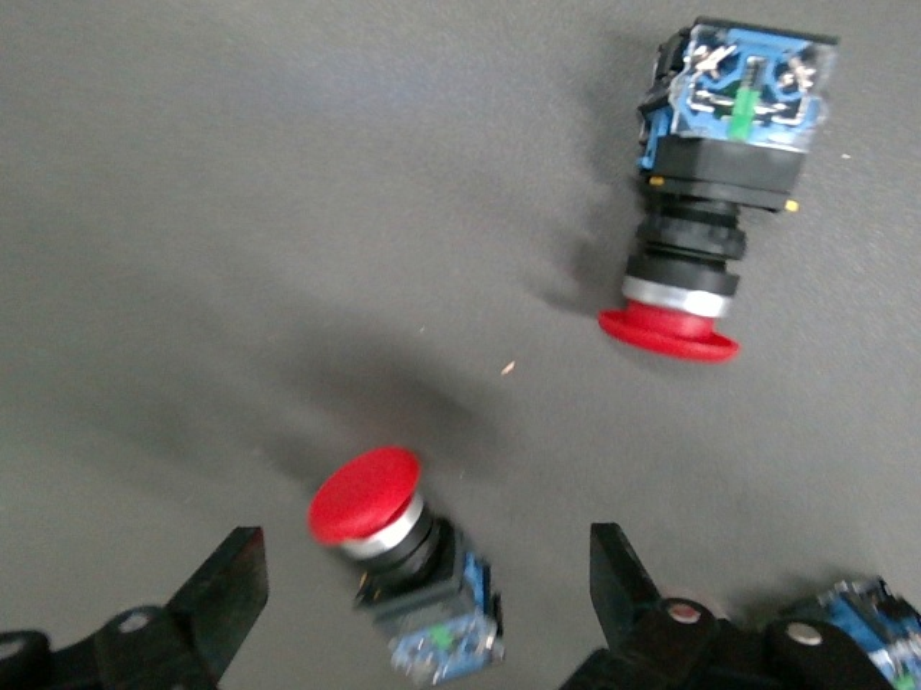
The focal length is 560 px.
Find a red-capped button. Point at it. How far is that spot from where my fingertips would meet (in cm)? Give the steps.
Where the fingertips would meet: at (429, 561), depth ≈ 16.4 cm
Red-capped button: at (369, 492), depth ≈ 15.7 cm
Forward = object depth - fingertip depth = 15.7 - 16.4 = -0.7 cm
Right of the fingertips ≈ -1.7 cm
Down from the fingertips ≈ -2.2 cm
Straight-line distance = √(forward² + right² + down²) = √((-0.7)² + (-1.7)² + (-2.2)²) = 2.9 cm
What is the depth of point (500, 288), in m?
0.171
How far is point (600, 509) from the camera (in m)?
0.196
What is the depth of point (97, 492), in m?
0.198
